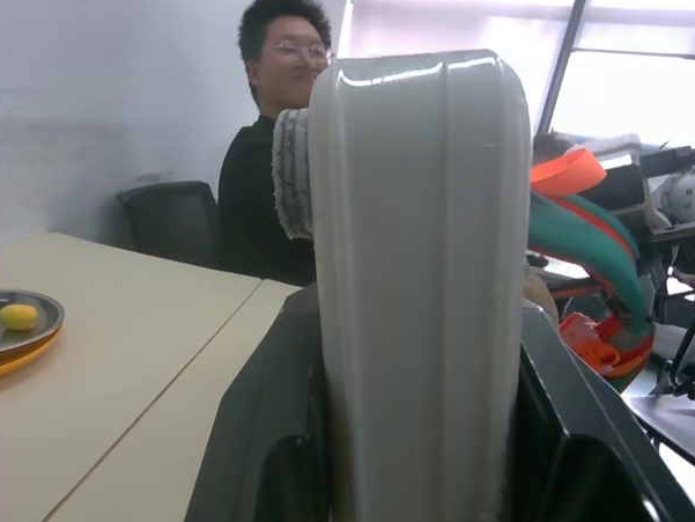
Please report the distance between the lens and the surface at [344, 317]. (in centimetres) 6.0
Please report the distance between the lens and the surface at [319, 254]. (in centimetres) 6.3
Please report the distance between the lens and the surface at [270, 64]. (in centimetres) 96.4
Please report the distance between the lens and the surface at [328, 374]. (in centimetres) 6.4
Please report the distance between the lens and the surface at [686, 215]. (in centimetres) 28.7
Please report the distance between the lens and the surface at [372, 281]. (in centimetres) 6.0
